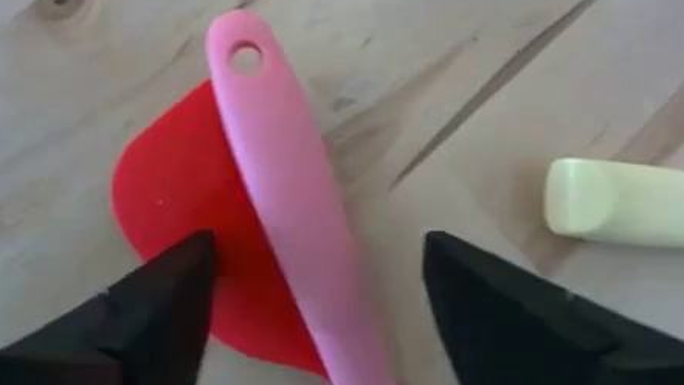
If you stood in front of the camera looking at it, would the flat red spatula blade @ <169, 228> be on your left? No
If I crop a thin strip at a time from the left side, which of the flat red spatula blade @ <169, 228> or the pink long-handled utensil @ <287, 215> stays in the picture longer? The pink long-handled utensil
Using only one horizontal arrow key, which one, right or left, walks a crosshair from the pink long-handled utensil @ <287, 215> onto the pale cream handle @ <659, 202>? Right
